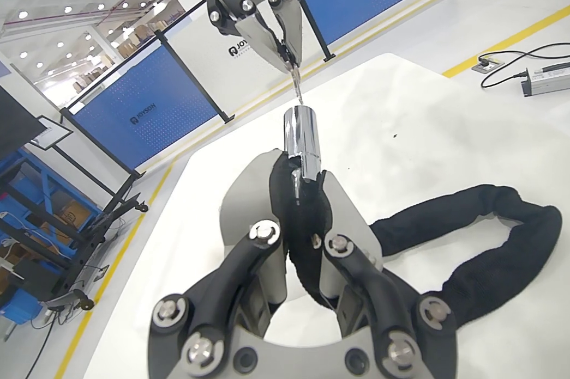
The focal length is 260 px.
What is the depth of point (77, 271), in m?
1.96
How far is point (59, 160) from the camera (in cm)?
262.3
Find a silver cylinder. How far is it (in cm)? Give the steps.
Location: (302, 139)
Edges: (284, 145), (318, 141)
Size in pixels = sqrt((318 - 284)^2 + (145 - 141)^2) = 34 px
Real size: about 1.7 cm
Depth = focal length * real size / size in pixels = 260 * 1.7 / 34 = 13.0 cm
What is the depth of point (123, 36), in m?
4.55
